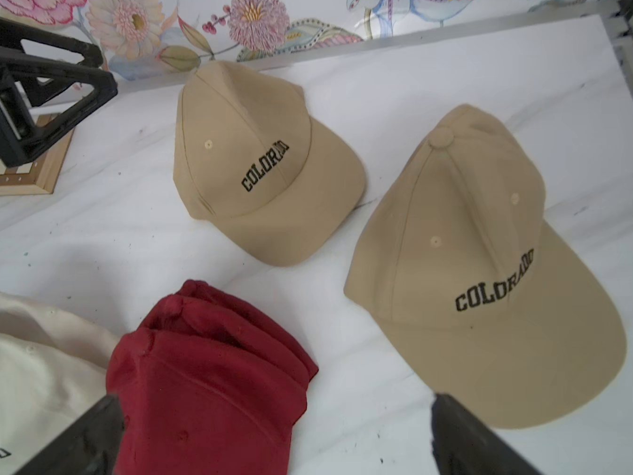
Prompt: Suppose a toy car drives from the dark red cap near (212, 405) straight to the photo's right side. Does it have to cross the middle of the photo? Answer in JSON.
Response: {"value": "yes"}

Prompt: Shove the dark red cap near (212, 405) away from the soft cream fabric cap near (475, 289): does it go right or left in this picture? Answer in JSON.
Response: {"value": "left"}

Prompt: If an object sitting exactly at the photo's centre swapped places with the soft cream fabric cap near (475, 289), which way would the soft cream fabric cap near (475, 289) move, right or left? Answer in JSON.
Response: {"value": "left"}

